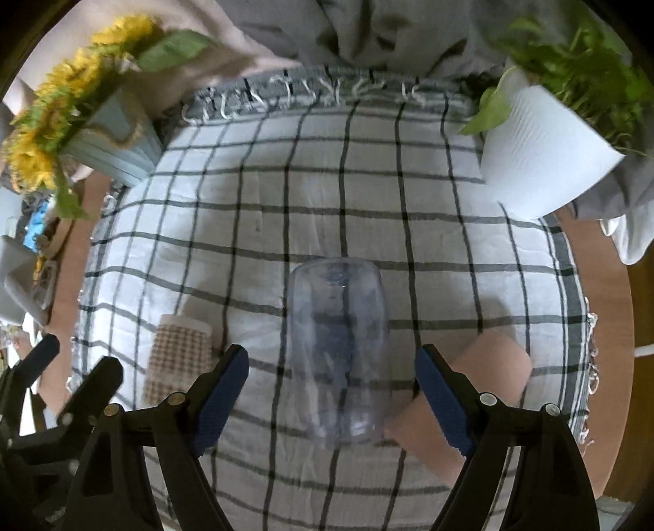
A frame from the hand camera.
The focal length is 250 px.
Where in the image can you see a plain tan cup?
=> (493, 367)
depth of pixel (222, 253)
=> 9.5 inches.
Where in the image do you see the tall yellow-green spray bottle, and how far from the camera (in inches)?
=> This image doesn't seem to have a tall yellow-green spray bottle in it.
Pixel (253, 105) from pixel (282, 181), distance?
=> 6.8 inches.
